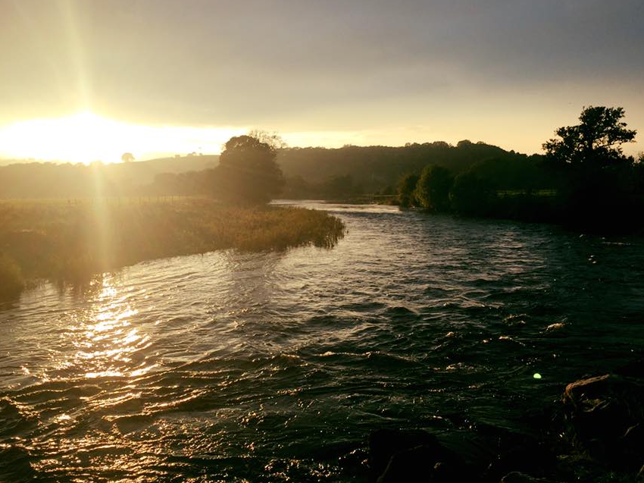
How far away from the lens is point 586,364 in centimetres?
1230

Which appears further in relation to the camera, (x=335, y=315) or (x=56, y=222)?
(x=56, y=222)

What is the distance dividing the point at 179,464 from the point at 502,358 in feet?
31.8

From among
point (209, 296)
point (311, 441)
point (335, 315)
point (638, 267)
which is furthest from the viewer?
point (638, 267)

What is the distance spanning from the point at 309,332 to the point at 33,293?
54.2 ft

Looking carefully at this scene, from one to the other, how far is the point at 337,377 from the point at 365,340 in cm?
321

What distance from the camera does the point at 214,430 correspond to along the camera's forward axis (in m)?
9.30

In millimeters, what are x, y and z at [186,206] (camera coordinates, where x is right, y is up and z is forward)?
(-20088, 5109, 63158)

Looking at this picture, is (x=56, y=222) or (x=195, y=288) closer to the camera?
(x=195, y=288)

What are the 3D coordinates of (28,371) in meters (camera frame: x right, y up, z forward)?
(-8.79, -3.88, 12.58)

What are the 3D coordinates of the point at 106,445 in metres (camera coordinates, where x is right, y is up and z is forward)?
(-4.47, -4.23, 8.71)

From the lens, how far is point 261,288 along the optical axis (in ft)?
76.9

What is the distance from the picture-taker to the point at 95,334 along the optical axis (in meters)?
16.0

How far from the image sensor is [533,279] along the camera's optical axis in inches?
998

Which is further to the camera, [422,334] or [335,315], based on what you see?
[335,315]

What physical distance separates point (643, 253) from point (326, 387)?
35062 mm

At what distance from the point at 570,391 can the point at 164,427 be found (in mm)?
8974

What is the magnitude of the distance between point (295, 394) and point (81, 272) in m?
21.5

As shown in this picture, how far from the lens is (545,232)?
52.7 m

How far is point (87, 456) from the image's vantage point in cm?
832

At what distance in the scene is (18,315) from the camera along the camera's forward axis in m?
18.5

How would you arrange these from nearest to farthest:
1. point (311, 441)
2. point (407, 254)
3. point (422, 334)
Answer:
point (311, 441) < point (422, 334) < point (407, 254)

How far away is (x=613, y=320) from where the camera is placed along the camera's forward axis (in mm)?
16740
